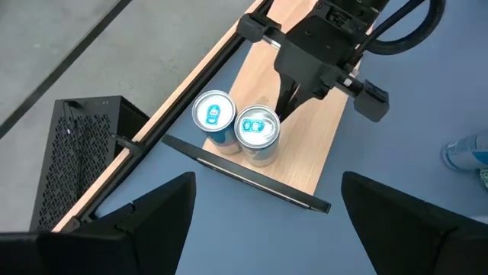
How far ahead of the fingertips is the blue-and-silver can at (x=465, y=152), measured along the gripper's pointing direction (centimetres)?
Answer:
25.1
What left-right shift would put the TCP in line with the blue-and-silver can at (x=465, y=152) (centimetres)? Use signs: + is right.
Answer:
+32.6
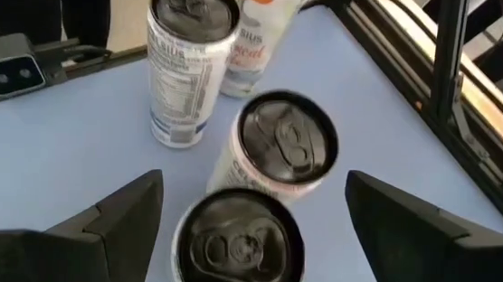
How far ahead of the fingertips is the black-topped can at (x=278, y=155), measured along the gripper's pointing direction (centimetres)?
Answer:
3.7
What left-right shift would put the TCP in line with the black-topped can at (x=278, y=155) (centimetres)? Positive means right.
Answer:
+1.4
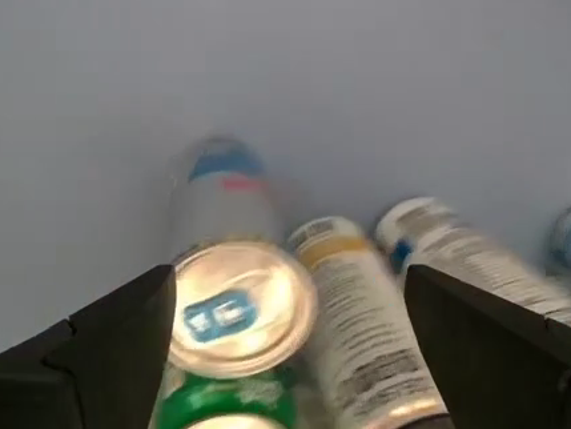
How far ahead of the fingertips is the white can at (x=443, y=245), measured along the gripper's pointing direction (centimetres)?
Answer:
10.6
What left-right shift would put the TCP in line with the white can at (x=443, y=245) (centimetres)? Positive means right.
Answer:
+8.9
